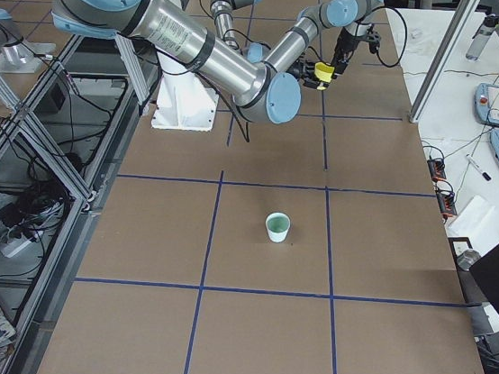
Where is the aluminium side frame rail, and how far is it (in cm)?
(35, 337), 172.5 cm
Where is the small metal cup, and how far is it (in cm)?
(466, 260), 107.8 cm
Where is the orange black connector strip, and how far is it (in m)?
(446, 200), 1.280 m
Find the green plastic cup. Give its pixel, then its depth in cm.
(277, 223), 112.2 cm
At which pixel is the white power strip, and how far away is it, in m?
(8, 250), 1.866 m
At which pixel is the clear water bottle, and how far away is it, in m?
(484, 33), 1.812 m
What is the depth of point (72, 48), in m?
1.858
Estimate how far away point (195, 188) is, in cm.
123.0
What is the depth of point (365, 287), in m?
1.023
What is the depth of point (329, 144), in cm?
136.6
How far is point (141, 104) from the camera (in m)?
1.436
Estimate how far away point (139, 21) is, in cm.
58.7
